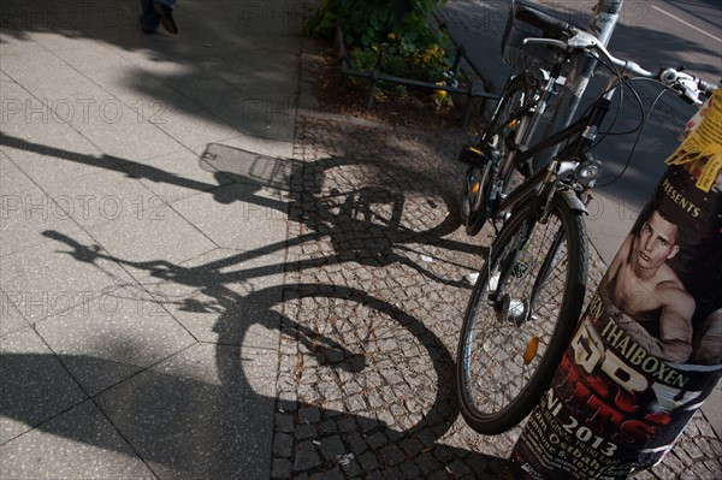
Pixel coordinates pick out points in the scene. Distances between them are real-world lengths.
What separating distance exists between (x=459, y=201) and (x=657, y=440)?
292 cm

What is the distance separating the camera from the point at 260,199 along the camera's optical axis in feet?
14.2

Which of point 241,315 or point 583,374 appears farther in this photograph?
point 241,315

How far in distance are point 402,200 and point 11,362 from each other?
9.53 ft

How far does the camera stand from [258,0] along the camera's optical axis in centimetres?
910

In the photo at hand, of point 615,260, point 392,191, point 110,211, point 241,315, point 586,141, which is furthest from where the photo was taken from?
point 392,191

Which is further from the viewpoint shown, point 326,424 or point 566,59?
point 566,59

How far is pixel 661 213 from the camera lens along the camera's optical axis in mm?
1938

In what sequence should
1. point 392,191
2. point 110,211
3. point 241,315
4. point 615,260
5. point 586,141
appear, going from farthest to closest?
1. point 392,191
2. point 110,211
3. point 241,315
4. point 586,141
5. point 615,260

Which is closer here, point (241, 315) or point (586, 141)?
point (586, 141)

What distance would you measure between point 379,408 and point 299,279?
103 cm

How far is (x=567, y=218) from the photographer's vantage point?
247 cm

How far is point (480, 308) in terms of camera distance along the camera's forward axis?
3152 mm

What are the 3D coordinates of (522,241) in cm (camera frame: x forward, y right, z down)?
(289, 78, 1)

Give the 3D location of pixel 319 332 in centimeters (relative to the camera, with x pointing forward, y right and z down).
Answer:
(323, -22, 50)

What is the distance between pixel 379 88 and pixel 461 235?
2.68 meters

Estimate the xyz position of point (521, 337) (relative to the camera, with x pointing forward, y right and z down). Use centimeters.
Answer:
(309, 82, 50)

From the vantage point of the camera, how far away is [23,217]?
11.9 feet

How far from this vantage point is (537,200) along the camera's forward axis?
274 cm

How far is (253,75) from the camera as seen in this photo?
6.46 metres

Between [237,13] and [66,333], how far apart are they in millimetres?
6495

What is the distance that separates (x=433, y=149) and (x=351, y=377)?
325 cm

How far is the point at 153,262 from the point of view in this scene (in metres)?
3.49
